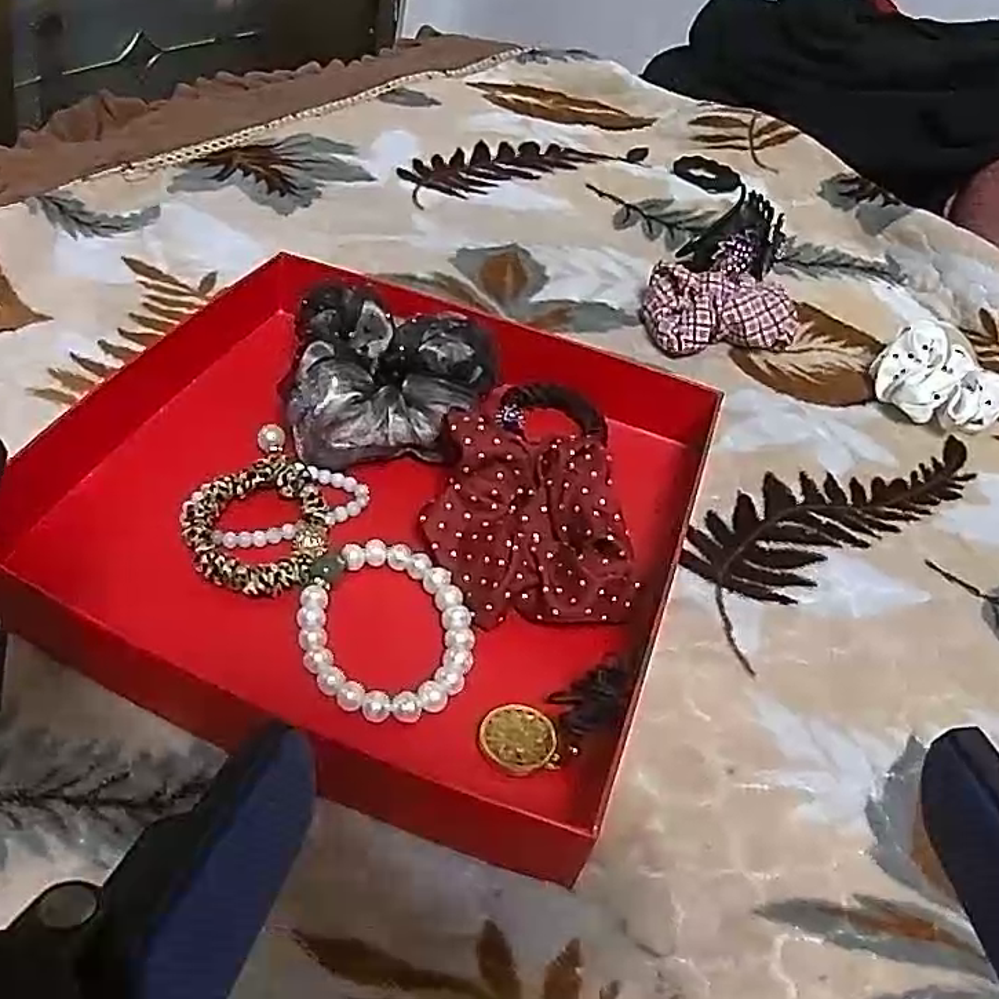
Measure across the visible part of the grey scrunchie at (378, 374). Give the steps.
True span ≈ 7.4 cm
Edges: (293, 367), (471, 405)
Apparent span = sqrt((471 - 293)^2 + (405 - 367)^2) = 182 px
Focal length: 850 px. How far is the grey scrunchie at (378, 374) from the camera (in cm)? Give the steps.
Distance from the camera = focal length * true span / apparent span = 850 * 7.4 / 182 = 34.6 cm
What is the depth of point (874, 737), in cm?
30.4
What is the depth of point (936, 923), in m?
0.247
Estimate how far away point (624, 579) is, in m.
0.294
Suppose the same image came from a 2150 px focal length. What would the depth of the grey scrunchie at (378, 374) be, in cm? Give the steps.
Distance from the camera = focal length * true span / apparent span = 2150 * 7.4 / 182 = 87.4 cm
